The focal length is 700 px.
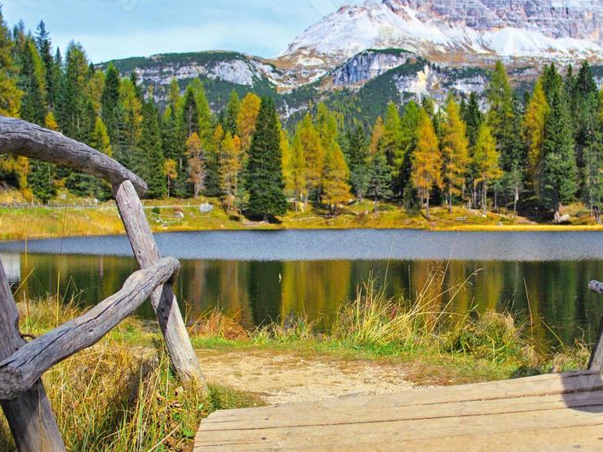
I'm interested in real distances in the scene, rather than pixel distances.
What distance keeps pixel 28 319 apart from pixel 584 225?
51.2 meters

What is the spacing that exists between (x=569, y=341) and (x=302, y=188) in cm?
5887

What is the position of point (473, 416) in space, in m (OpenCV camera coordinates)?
(1.05, 1.16, 4.17)

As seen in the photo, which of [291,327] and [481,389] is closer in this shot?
[481,389]

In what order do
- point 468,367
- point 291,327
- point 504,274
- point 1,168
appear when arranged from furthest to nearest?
point 1,168 > point 504,274 > point 291,327 > point 468,367

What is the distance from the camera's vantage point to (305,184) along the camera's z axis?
6936 centimetres

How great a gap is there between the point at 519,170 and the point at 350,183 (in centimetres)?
1795

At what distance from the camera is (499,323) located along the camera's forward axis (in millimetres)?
9689

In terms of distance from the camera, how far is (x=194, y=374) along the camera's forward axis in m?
5.17

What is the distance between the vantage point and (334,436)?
4.08m

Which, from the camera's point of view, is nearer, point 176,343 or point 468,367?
point 176,343

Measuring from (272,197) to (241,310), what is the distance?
4681 cm

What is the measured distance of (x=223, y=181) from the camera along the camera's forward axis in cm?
7616

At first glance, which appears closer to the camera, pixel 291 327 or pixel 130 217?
pixel 130 217

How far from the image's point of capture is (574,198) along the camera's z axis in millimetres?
59213

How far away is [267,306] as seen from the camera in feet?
57.6

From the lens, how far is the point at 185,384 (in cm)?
507

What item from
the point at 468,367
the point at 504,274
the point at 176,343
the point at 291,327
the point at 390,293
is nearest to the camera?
the point at 176,343

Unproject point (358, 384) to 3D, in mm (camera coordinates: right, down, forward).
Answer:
(576, 1547, 6861)

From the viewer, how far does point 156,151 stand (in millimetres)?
75864

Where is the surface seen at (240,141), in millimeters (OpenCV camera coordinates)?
(-6479, -9264, 78147)

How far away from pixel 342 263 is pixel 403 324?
717 inches

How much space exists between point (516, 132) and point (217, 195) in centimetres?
3299
